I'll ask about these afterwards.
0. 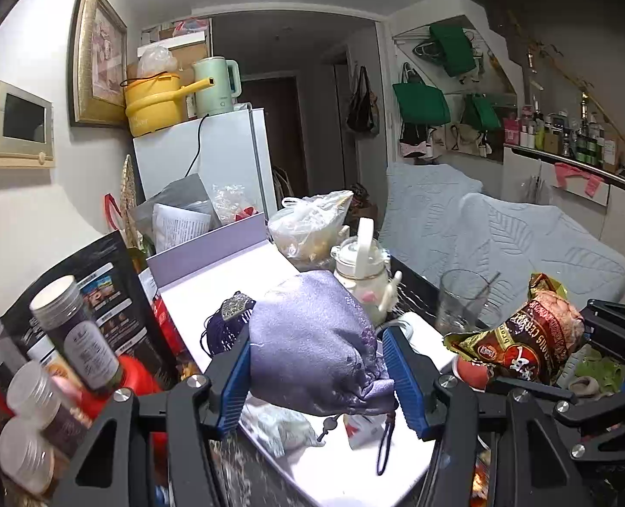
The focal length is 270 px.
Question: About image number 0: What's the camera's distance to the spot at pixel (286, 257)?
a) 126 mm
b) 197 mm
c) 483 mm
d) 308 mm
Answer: c

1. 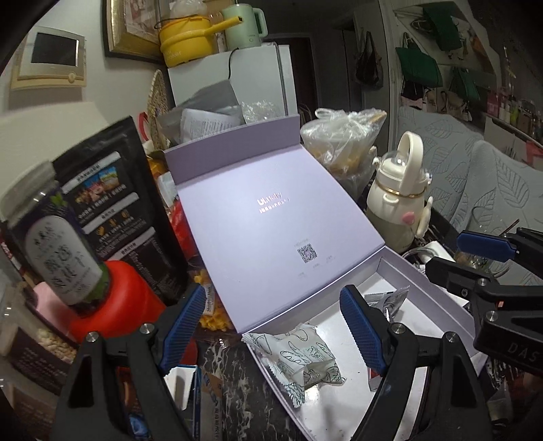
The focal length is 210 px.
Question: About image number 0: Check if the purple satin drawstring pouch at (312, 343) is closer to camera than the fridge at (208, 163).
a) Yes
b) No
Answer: a

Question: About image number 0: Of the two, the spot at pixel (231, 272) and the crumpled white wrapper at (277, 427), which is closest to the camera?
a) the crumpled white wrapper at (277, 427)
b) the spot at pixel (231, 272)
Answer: a

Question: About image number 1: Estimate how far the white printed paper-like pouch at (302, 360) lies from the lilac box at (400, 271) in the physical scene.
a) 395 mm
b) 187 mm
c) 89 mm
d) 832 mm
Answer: b

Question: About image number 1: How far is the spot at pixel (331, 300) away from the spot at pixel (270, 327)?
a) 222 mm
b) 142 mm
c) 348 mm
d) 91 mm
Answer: d

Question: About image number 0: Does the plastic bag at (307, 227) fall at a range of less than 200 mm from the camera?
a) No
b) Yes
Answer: a

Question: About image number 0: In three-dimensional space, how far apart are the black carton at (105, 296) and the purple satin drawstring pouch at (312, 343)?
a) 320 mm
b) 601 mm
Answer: a

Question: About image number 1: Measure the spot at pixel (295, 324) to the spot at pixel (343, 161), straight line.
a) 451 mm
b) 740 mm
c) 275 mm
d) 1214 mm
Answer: c

